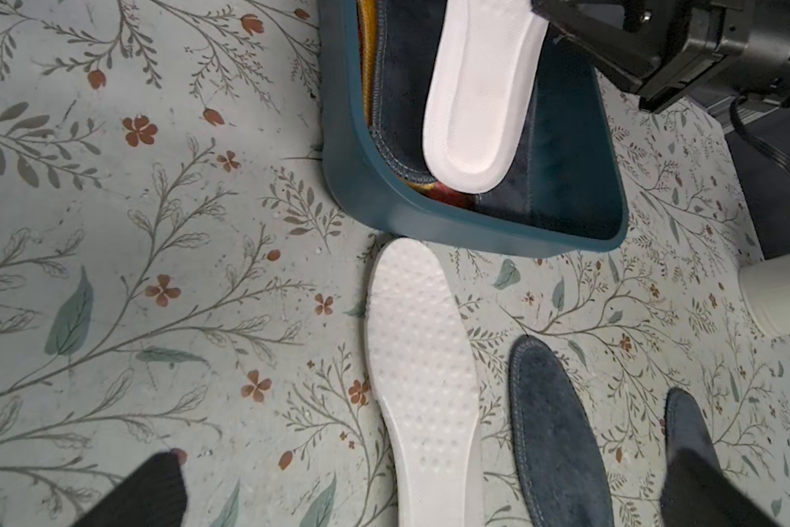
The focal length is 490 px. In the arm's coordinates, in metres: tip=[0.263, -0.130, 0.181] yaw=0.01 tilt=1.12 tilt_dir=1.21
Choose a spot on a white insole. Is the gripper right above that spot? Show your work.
White insole: at (424, 379)
Going straight down, the gripper lands at: (197, 491)
Gap right in the image ~ 0.117 m
Gap up in the image ~ 0.056 m
Image right, in the arm's axes = (cos(yaw), sin(yaw)) = (cos(0.01), sin(0.01)) = (1.000, 0.010)
Image up, in the arm's axes = (-sin(yaw), cos(yaw)) = (-0.010, 1.000)
Move = gap right * image right + gap up * image up = 0.117 * (1.000, 0.010) + 0.056 * (-0.010, 1.000) = (0.116, 0.057) m
Target = tip + move = (0.263, -0.130) + (0.116, 0.057) = (0.379, -0.073) m
Distance to move = sqrt(0.116**2 + 0.057**2) = 0.129 m
Lined up (within 0.02 m)? 0.129 >= 0.02, so no
